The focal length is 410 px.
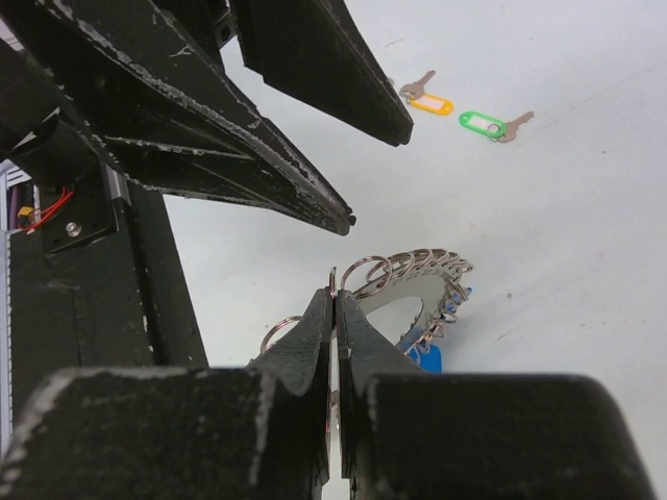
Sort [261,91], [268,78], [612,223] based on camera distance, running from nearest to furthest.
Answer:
[268,78], [612,223], [261,91]

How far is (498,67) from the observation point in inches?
17.85

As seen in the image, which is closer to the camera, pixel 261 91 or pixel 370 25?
pixel 261 91

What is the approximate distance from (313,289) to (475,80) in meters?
0.297

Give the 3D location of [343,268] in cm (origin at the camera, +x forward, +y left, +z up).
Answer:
(36.0, -0.5, -1.4)

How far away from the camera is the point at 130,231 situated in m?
0.405

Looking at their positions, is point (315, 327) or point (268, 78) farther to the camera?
point (268, 78)

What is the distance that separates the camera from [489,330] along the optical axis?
0.321 metres

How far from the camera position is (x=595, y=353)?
30.4 centimetres

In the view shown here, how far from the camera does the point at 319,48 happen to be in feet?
0.445

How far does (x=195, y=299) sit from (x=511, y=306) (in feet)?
0.885

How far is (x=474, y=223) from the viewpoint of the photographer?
367 mm

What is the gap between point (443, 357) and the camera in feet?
1.034

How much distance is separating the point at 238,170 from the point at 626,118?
434mm

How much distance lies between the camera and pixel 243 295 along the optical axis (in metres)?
0.360

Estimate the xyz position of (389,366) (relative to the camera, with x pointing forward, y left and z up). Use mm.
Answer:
(80, -10, -22)

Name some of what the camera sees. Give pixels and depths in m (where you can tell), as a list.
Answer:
- orange-tagged key [426, 101]: 0.440 m
- keyring [422, 279]

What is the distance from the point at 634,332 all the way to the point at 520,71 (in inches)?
11.73
